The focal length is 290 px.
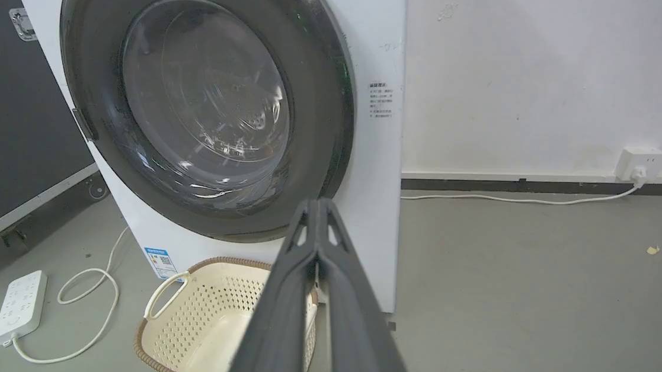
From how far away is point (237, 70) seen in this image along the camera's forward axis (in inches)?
17.46

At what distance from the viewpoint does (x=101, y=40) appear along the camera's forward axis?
16.45 inches

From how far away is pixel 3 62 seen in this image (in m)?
0.818

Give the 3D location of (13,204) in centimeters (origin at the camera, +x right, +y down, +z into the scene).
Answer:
(-106.6, 6.0, 86.2)

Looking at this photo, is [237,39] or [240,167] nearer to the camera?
[237,39]

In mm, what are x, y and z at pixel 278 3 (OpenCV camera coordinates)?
(-61, -210, 331)

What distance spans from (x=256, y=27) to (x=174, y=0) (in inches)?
5.15

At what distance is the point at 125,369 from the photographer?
0.564 m

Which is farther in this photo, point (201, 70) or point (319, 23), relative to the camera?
point (201, 70)

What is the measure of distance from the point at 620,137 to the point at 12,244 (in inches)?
78.96

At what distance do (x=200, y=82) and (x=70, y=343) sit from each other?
2.302 feet

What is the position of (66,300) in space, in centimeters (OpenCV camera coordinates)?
(-74.9, 32.3, 74.2)

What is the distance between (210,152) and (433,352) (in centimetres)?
58.1

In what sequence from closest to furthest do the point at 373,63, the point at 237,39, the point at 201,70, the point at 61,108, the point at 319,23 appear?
the point at 319,23
the point at 373,63
the point at 237,39
the point at 201,70
the point at 61,108

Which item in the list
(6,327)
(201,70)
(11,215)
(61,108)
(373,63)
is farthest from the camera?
(61,108)

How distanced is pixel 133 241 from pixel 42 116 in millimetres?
573

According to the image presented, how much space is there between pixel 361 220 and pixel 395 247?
0.082 meters

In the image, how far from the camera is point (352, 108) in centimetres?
35.8

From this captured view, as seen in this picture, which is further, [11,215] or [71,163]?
[71,163]

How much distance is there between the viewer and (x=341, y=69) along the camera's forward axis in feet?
1.119

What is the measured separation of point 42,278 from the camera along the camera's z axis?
2.607 ft

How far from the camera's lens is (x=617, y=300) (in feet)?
2.070

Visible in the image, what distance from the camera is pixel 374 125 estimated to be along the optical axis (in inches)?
16.23
